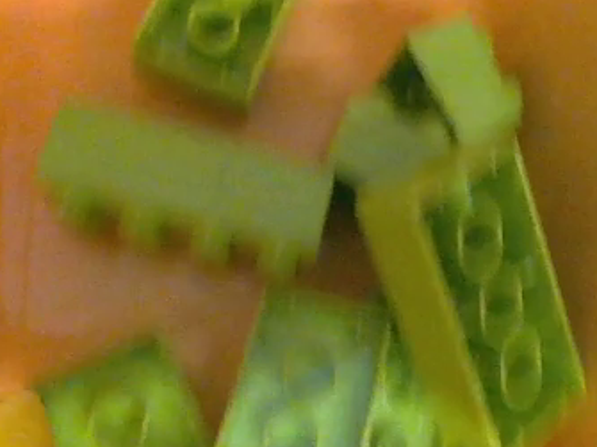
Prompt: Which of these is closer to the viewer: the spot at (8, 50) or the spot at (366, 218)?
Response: the spot at (366, 218)

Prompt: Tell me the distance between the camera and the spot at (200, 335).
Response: 18 cm

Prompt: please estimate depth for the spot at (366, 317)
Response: 17 cm

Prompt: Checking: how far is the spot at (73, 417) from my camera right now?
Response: 16 cm

